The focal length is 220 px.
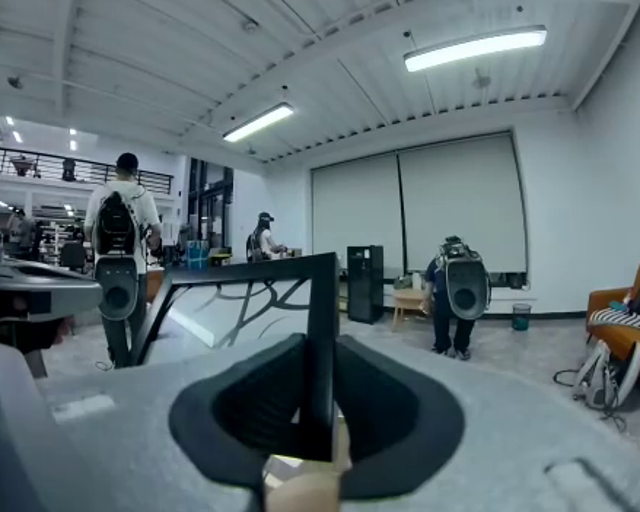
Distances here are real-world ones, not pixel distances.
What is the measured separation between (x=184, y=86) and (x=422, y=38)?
257.8 centimetres

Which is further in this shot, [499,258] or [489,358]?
[499,258]

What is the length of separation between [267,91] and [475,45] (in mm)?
2044

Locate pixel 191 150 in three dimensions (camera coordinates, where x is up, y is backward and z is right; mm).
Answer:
(1771, -3236, -2243)

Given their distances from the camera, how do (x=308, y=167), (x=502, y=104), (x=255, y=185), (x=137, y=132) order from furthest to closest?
(x=255, y=185) → (x=308, y=167) → (x=137, y=132) → (x=502, y=104)

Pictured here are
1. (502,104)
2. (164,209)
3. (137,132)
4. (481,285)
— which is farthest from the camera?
(164,209)

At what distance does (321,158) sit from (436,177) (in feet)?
6.704

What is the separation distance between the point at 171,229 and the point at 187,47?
6831mm

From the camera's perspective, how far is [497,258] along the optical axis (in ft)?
8.631

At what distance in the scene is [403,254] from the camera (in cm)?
344.3

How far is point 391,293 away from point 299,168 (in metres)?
2.900

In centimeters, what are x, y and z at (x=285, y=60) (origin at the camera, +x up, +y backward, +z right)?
(190.8, -166.7, -34.8)

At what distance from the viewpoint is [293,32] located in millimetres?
1333

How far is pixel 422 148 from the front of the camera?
10.080 ft

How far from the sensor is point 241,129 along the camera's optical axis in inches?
95.04

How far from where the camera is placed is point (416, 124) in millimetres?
2832

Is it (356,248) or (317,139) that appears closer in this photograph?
(356,248)

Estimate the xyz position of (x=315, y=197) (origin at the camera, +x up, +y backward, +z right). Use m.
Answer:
(1.147, -4.239, -0.085)

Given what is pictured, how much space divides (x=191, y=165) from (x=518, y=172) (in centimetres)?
847.2

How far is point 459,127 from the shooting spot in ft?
8.232

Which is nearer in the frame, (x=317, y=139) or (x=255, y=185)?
(x=317, y=139)

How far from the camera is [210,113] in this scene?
2.442 m

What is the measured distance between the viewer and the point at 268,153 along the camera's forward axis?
4.108m
